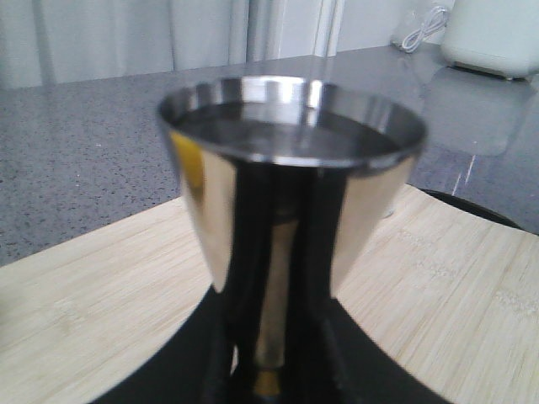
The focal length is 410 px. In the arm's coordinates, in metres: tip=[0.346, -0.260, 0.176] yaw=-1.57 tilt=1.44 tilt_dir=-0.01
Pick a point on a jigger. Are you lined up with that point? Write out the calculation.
Jigger: at (292, 164)
Where the gripper would land, going straight down: (268, 302)
Gap right in the picture ≈ -0.003 m
Gap up in the picture ≈ -0.036 m (measured in the arm's xy plane; from this camera angle, the point appears above the landing spot)
Picture right, in the arm's axes = (cos(yaw), sin(yaw)) = (cos(-1.57), sin(-1.57)) = (0.001, -1.000)
Picture up, in the arm's axes = (-sin(yaw), cos(yaw)) = (1.000, 0.001)
Move = gap right · picture right + gap up · picture up = -0.003 · (0.001, -1.000) + (-0.036) · (1.000, 0.001) = (-0.036, 0.003) m
Goal = tip + move = (0.346, -0.260) + (-0.036, 0.003) = (0.310, -0.257) m
Distance to move = √((-0.036)² + 0.003²) = 0.036 m
Lined up (within 0.02 m)? 0.036 ≥ 0.02, so no
